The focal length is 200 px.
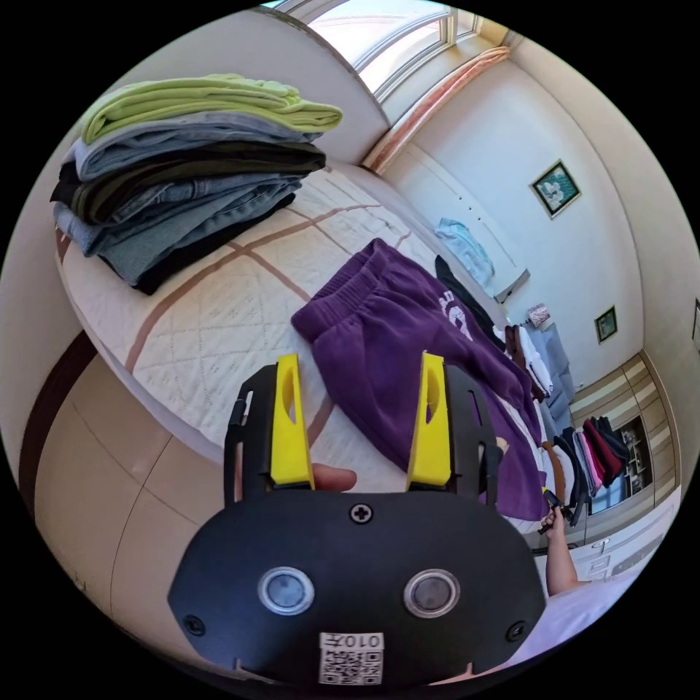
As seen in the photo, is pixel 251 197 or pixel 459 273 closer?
pixel 251 197

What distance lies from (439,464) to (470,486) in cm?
1.4

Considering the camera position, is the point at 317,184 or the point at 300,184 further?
the point at 317,184

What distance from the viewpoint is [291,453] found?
6.8 centimetres

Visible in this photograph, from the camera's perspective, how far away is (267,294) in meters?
0.189

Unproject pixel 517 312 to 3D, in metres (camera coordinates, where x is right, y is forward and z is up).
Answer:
(1.902, 1.882, 0.522)

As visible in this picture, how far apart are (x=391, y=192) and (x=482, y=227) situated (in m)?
0.980

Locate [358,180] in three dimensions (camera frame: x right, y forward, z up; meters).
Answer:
(0.026, 0.791, 0.880)

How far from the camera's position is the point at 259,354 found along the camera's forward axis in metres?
0.166

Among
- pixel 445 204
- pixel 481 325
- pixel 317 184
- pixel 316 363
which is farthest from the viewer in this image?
pixel 445 204

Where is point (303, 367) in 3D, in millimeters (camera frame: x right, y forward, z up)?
(-46, 185, -9)

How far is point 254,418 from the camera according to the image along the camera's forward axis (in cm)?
7.9

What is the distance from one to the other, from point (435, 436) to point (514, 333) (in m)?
0.819

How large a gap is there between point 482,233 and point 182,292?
2246 mm

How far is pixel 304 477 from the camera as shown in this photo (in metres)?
0.062

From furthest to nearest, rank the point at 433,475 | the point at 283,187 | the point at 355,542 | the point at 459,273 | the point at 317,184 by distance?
the point at 459,273 > the point at 317,184 > the point at 283,187 > the point at 433,475 > the point at 355,542

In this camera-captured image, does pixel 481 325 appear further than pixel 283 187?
Yes

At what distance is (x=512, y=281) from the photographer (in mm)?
1669

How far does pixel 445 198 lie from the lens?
141.6 centimetres

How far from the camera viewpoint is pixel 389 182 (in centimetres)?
143.9

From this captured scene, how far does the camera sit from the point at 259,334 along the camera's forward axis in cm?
17.1

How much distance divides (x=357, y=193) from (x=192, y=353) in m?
0.789

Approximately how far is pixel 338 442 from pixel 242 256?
0.221m
